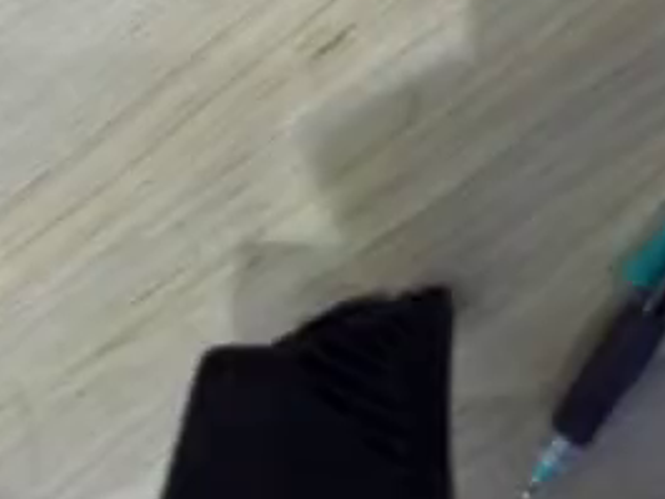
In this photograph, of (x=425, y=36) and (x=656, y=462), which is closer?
(x=425, y=36)

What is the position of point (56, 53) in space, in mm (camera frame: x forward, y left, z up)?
(198, 57, 41)

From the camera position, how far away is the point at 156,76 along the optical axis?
198 mm

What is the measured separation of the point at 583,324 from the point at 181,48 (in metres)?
0.107

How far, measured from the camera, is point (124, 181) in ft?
0.669

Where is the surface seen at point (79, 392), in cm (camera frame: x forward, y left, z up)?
(21.7, 5.7, -3.2)

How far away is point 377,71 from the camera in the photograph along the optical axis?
194mm

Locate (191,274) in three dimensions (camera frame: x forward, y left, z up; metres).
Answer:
(0.208, 0.031, -0.006)

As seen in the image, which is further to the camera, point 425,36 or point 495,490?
point 495,490

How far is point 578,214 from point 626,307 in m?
0.023

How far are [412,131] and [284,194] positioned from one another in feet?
0.102

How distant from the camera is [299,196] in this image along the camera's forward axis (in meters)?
0.202

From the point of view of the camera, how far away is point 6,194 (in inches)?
8.13

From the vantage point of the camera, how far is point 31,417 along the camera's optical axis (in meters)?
0.219

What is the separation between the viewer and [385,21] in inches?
7.55

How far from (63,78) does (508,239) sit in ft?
0.330

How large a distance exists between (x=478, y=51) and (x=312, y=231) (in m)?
0.053

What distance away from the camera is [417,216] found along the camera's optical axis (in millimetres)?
202

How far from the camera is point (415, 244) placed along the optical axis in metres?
0.203

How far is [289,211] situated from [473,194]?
41 millimetres
